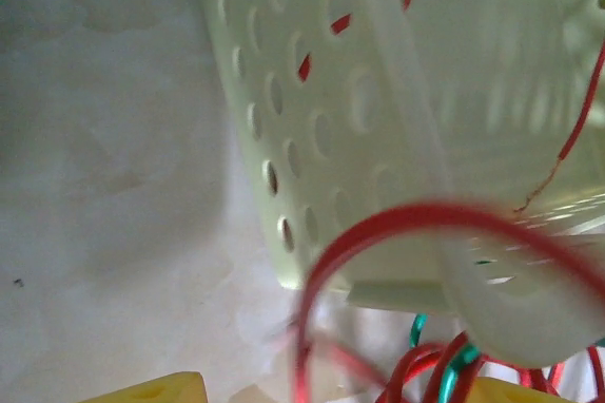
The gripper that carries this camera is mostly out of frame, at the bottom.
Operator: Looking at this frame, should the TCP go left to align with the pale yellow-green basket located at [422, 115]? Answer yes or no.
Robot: No.
